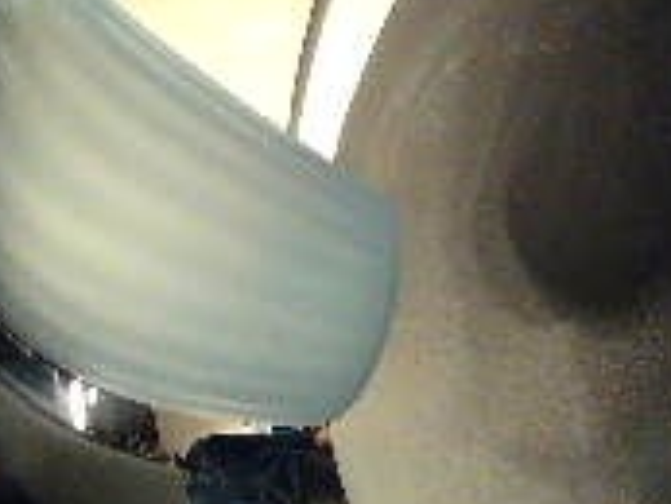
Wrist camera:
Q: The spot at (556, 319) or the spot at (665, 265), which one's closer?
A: the spot at (665, 265)
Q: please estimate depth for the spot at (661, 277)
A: 4.4 cm
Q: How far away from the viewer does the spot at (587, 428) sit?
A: 6.3 cm
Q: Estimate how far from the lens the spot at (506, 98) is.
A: 11.1 cm
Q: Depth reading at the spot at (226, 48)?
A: 61.3 cm
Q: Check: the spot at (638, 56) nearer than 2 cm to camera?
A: no
